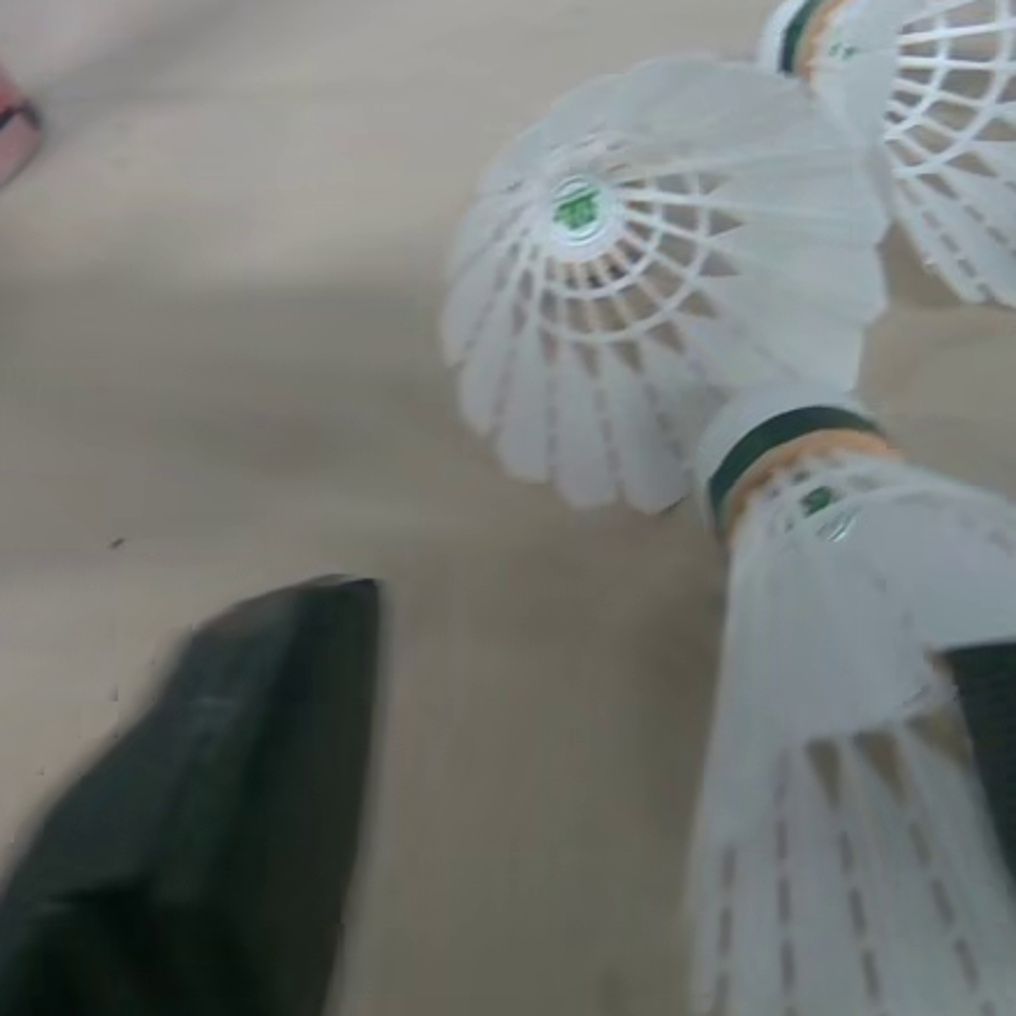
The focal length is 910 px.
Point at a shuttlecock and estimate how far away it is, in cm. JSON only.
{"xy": [667, 244], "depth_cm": 14.6}
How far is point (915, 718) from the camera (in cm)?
8.6
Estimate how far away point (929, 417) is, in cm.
13.7
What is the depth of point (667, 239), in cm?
14.6
